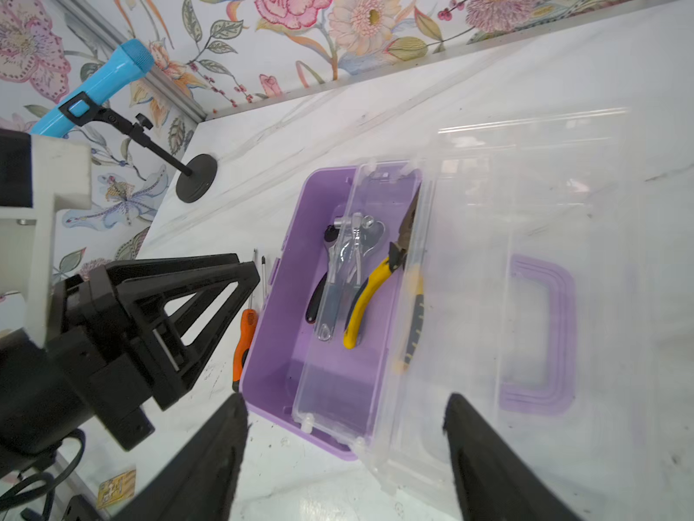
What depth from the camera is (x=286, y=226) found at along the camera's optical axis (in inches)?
18.36

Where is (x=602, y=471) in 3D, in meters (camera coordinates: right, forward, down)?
(0.188, 0.224, 0.145)

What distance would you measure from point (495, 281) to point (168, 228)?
0.636 m

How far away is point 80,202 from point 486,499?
194mm

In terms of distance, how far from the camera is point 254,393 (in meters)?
0.314

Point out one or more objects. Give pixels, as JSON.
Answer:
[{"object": "clear lid", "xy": [523, 203]}]

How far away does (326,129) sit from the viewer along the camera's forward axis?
1.646ft

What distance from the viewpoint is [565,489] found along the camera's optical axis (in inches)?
9.05

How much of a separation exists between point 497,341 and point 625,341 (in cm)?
9.3

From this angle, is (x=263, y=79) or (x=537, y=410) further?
(x=263, y=79)

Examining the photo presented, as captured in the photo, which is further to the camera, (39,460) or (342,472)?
(342,472)

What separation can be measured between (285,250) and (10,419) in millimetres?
244

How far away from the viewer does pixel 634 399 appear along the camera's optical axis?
228 mm

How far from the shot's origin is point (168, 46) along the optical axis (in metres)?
0.603

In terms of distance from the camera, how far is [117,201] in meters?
0.658

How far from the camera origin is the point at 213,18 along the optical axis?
51.4cm

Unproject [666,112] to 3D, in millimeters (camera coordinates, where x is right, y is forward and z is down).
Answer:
(309, 279, -134)
